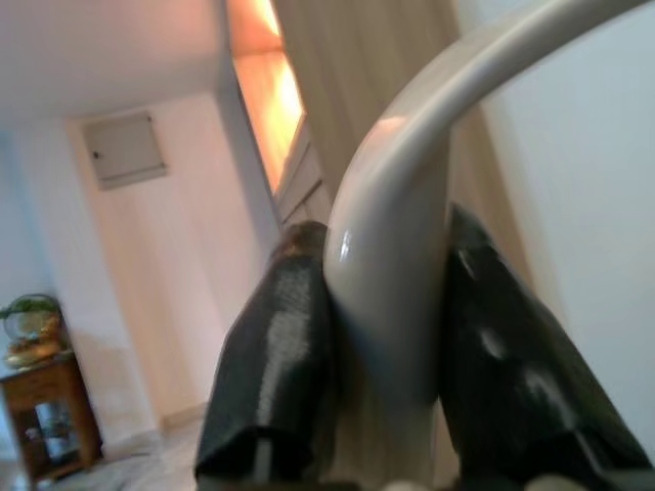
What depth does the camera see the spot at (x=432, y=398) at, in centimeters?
Maybe 7.3 centimeters.
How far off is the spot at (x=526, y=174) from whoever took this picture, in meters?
Somewhere near 0.900 meters.
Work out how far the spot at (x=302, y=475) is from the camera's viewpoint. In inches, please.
I'd estimate 3.3 inches.
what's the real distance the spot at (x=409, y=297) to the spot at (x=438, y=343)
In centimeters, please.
About 1.1 centimeters.
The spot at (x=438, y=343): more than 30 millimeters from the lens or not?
Yes
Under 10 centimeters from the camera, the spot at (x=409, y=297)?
Yes
